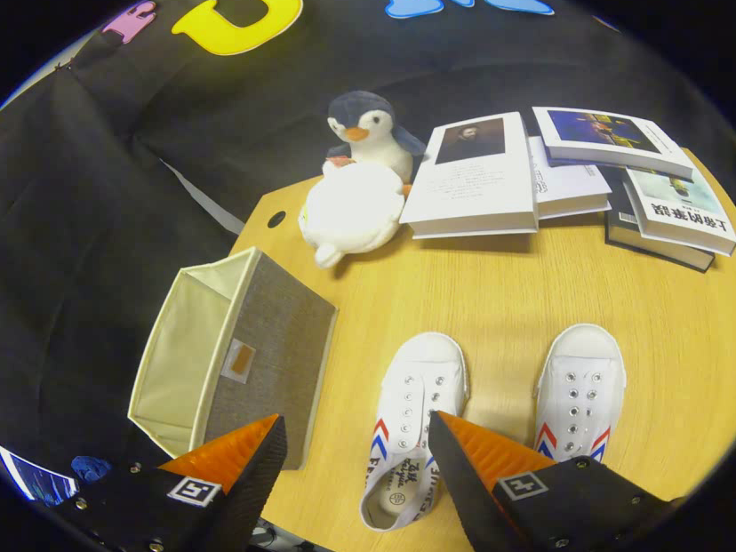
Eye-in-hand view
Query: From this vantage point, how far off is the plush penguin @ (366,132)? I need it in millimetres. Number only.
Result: 386
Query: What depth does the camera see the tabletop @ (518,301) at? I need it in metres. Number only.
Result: 0.307
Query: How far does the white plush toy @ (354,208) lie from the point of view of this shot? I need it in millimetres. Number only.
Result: 391
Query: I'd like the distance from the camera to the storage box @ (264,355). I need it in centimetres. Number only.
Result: 28.1
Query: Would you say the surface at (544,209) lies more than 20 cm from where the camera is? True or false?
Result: True.
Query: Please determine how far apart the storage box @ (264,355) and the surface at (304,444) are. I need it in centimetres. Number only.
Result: 15.3
